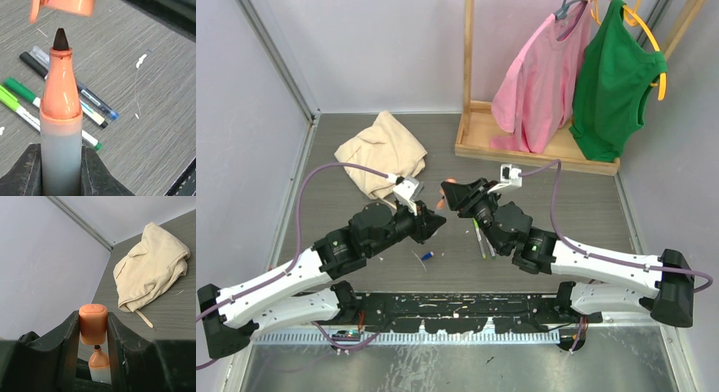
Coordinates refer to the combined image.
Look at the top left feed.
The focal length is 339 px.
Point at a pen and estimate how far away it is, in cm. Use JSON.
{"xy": [61, 133], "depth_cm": 10.9}
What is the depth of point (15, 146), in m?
0.390
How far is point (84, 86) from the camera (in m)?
0.441
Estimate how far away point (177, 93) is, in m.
0.496
